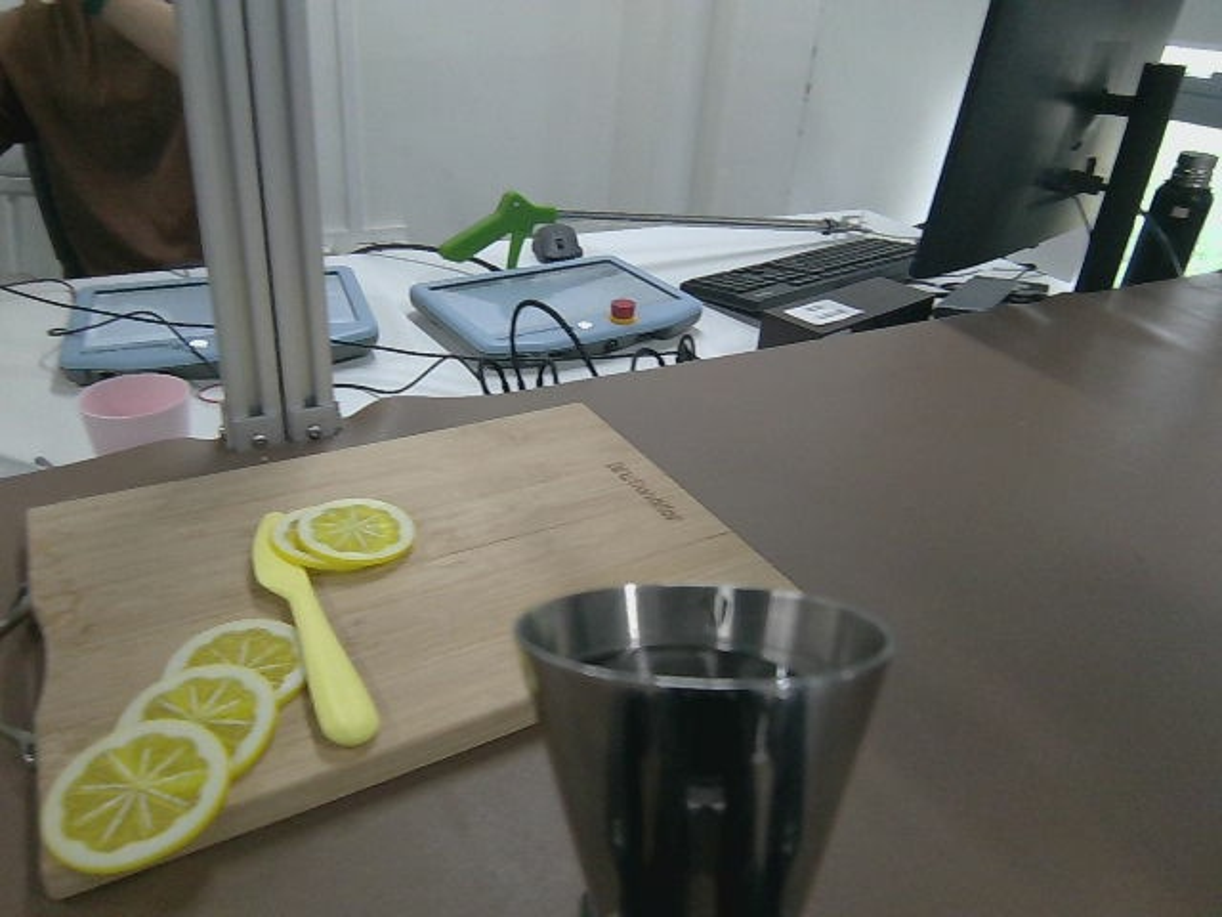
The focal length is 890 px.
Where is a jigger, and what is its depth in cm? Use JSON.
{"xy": [701, 707], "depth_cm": 9.1}
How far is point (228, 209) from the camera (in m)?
0.483
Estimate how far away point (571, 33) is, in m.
2.554
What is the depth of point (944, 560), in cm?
50.7
